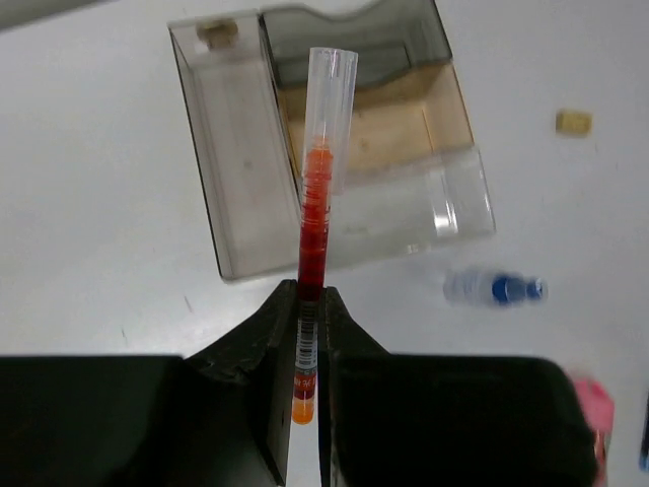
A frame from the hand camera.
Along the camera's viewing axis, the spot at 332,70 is 114 millimetres out.
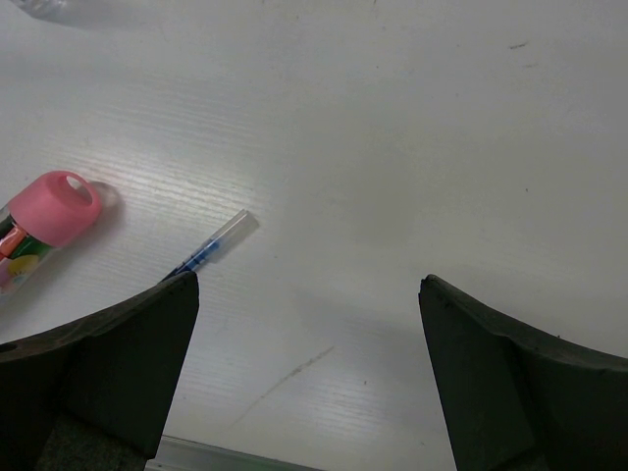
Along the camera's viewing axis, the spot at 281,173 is 277 millimetres out.
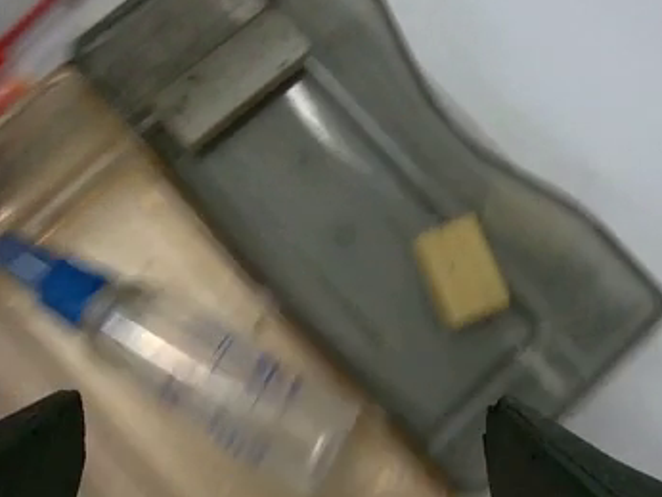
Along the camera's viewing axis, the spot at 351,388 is 205 millimetres out.
